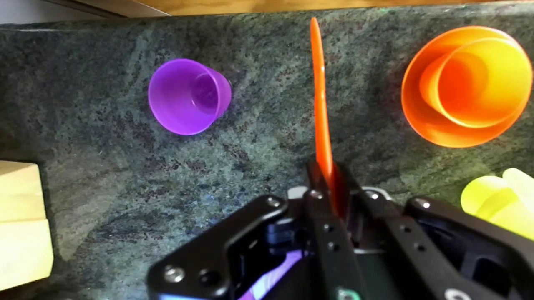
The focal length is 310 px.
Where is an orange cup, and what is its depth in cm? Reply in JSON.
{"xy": [479, 83], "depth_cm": 33.5}
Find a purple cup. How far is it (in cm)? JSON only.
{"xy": [179, 96], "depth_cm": 36.9}
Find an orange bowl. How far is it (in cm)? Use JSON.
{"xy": [429, 125], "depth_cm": 35.5}
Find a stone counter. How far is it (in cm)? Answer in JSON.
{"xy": [271, 83], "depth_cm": 38.0}
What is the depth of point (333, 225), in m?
0.099
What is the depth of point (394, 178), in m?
0.386
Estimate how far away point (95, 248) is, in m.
0.477
